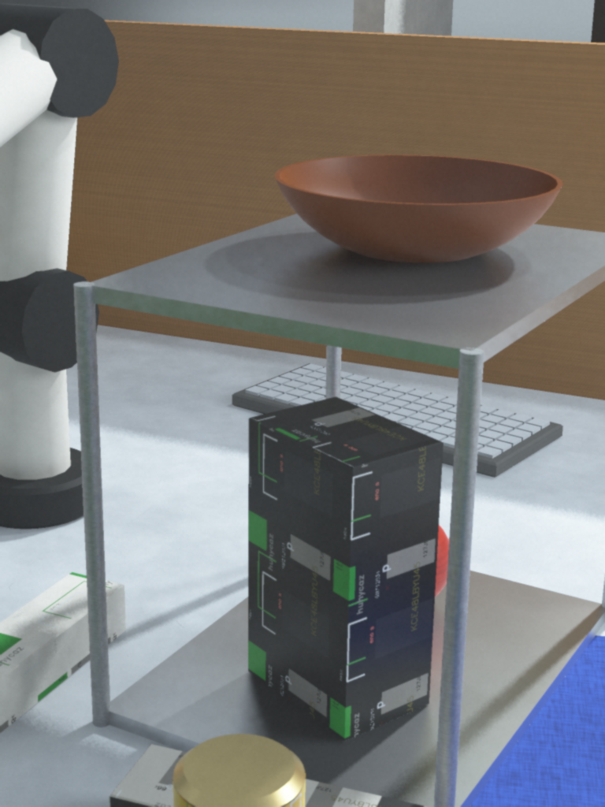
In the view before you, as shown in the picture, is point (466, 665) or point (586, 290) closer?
point (586, 290)

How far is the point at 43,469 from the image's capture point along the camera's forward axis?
3.469ft

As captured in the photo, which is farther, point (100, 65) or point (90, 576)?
point (100, 65)

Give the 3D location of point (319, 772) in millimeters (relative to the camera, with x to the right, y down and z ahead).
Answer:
(9, 205, 735)

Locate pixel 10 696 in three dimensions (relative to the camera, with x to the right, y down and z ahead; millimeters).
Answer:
(-173, 174, 786)

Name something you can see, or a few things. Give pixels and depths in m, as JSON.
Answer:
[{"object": "bowl", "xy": [417, 221], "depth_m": 0.714}]

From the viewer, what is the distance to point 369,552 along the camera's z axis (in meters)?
0.732

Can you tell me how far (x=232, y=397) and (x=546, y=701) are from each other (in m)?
0.584

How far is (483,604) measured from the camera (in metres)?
0.924

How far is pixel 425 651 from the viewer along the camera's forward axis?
2.577ft

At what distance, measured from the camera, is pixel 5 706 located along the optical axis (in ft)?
2.567

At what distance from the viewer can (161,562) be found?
1000 mm

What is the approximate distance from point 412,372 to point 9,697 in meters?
0.752

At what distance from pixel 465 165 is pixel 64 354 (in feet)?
1.169

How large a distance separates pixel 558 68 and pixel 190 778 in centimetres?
94.5

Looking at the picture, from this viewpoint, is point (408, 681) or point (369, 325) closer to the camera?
point (369, 325)

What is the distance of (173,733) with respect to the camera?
30.28 inches

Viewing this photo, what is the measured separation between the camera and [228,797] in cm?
51.1
